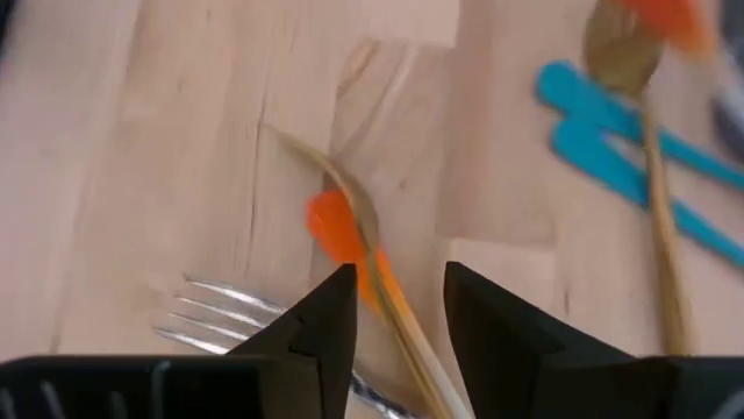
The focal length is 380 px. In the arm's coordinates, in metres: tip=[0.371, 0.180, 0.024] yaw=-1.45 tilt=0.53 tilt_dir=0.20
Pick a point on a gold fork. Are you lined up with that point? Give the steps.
Gold fork: pixel (365, 218)
Spot straight below the gripper: (401, 276)
Error right in the picture ≈ -0.014 m
Error up in the picture ≈ 0.021 m
Picture right, in the arm's axes = (cos(yaw), sin(yaw)) = (cos(-1.45), sin(-1.45)) = (0.121, -0.993)
Picture up, in the arm's axes = (-sin(yaw), cos(yaw)) = (0.993, 0.121)
Move = error right * picture right + error up * picture up = -0.014 * (0.121, -0.993) + 0.021 * (0.993, 0.121) = (0.019, 0.016) m
Target = tip + move = (0.371, 0.180) + (0.019, 0.016) = (0.390, 0.196) m
Distance to move = sqrt(0.019^2 + 0.016^2) = 0.025 m
Lined up (within 0.02 m)? 0.025 >= 0.02, so no
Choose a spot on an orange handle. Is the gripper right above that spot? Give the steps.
Orange handle: pixel (337, 227)
Spot straight below the gripper: (401, 276)
Error right in the picture ≈ -0.024 m
Error up in the picture ≈ 0.018 m
Picture right, in the arm's axes = (cos(yaw), sin(yaw)) = (cos(-1.45), sin(-1.45)) = (0.121, -0.993)
Picture up, in the arm's axes = (-sin(yaw), cos(yaw)) = (0.993, 0.121)
Move = error right * picture right + error up * picture up = -0.024 * (0.121, -0.993) + 0.018 * (0.993, 0.121) = (0.015, 0.026) m
Target = tip + move = (0.371, 0.180) + (0.015, 0.026) = (0.386, 0.206) m
Distance to move = sqrt(0.015^2 + 0.026^2) = 0.030 m
Lined up (within 0.02 m)? 0.030 >= 0.02, so no
